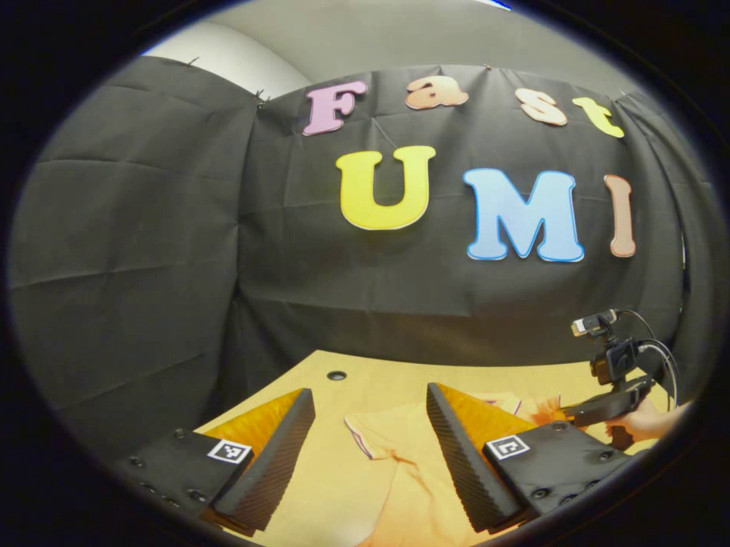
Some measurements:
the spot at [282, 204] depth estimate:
1001 mm.
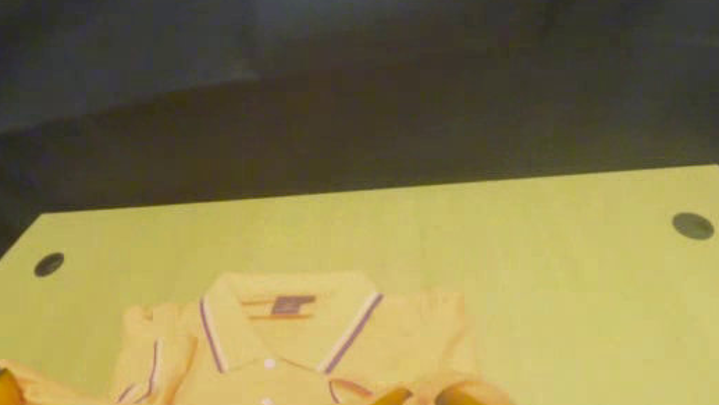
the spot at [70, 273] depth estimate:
480 mm.
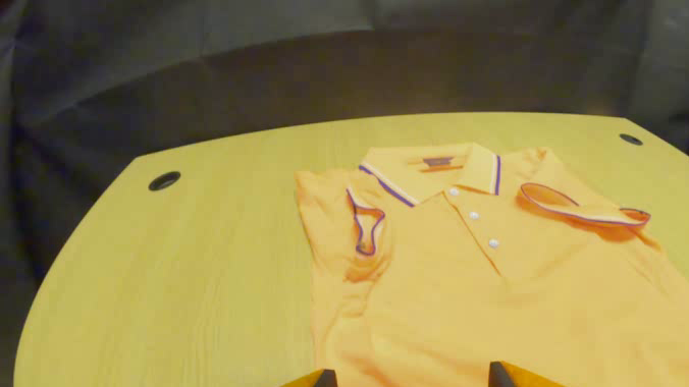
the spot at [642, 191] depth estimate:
299 mm.
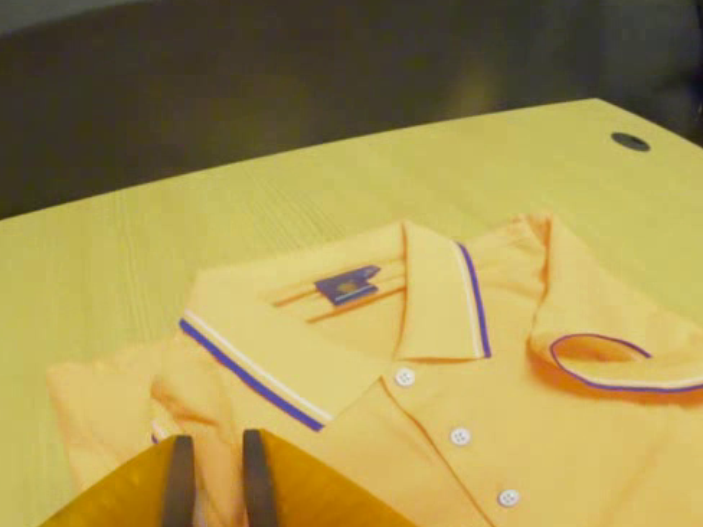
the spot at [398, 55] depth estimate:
426 mm.
